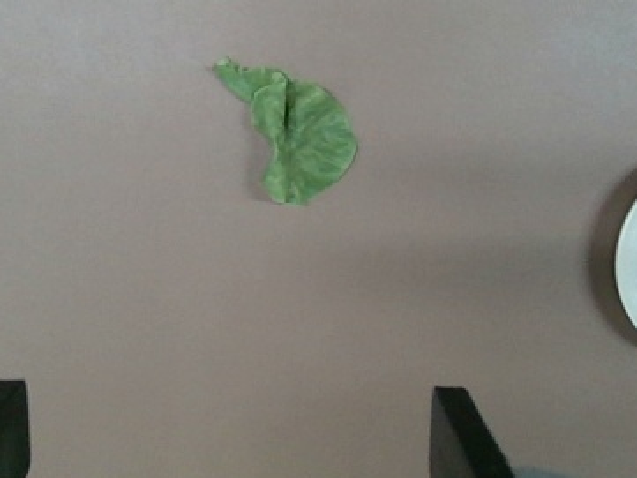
Operator: Does the green lettuce leaf lie on the left-hand or right-hand side of the gripper?
Robot: Right.
Operator: Suppose you drive the end effector forward by 110 centimeters. Would you still come up short of the green lettuce leaf?
Robot: No.
Operator: How far above or below the gripper's pointing line does the green lettuce leaf sit in the in-hand camera?
Robot: 5.7 centimeters up.
